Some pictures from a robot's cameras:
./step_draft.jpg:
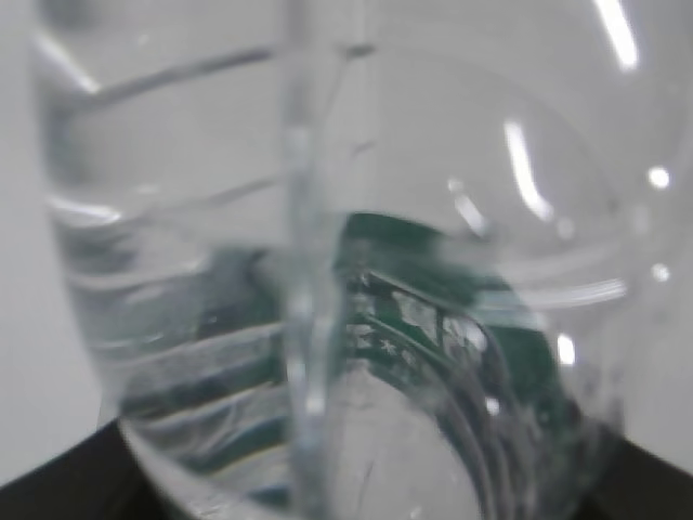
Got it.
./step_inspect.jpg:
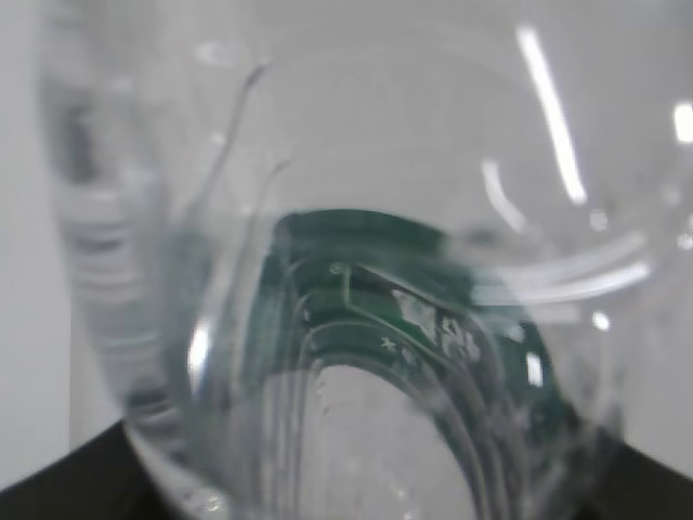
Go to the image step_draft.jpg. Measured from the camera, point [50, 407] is 37.0 cm away.
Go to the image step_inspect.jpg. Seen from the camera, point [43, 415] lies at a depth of 39.8 cm.
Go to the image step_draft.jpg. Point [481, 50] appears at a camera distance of 33.2 cm.
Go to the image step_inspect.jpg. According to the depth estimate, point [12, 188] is 39.7 cm from the camera.
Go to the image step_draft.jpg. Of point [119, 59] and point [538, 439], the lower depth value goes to point [538, 439].
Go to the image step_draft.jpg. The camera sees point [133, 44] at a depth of 32.3 cm.
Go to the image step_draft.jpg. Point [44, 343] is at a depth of 36.1 cm.
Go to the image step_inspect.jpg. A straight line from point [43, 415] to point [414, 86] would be 35.8 cm long.
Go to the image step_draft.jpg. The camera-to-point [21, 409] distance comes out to 34.1 cm.
